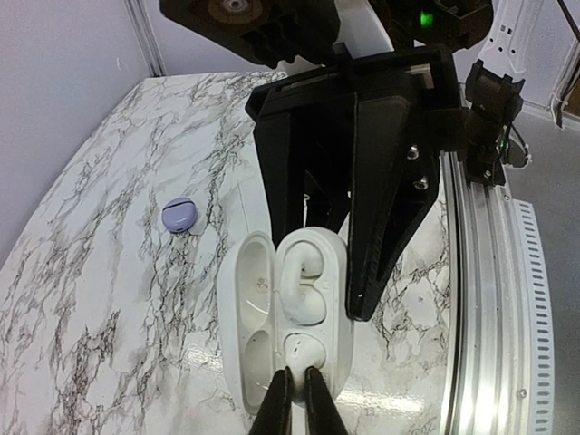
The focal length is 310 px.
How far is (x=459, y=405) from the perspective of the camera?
24.0cm

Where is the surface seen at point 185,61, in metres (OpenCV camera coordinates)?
(-0.293, -0.432, 0.700)

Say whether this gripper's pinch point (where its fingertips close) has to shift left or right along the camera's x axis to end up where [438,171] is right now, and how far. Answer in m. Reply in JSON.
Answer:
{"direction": "right", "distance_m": 0.067}

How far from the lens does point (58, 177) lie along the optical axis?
0.49 m

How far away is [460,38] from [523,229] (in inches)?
12.36

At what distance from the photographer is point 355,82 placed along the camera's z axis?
110 millimetres

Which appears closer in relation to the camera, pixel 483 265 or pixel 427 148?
pixel 427 148

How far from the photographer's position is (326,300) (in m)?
0.09

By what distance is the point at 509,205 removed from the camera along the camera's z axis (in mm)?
374

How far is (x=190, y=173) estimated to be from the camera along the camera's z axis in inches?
17.70

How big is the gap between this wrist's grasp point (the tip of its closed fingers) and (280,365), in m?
0.009

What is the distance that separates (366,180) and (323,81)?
5.3 centimetres

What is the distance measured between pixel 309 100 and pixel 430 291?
0.27 meters

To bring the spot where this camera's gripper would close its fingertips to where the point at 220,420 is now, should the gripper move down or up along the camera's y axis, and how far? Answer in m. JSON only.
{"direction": "down", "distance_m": 0.141}

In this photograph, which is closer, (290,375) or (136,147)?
(290,375)

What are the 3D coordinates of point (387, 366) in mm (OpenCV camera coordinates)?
(92, 142, 274)

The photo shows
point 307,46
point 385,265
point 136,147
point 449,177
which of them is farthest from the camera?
point 136,147

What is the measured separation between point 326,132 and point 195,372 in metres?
0.28

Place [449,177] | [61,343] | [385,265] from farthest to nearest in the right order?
[449,177], [61,343], [385,265]

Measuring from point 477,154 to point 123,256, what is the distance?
0.55 m

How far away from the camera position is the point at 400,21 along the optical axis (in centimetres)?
14.2

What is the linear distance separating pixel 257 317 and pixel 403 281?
264 millimetres

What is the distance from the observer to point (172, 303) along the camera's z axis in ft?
1.09

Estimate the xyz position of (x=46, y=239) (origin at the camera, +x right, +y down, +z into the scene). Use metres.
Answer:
(-0.423, 0.027, 0.402)

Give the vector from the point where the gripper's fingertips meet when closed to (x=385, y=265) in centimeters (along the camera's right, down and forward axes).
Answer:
(3.3, -3.8, 1.9)

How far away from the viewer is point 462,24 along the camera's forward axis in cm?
14.5

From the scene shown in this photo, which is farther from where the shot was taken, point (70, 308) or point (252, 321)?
point (70, 308)
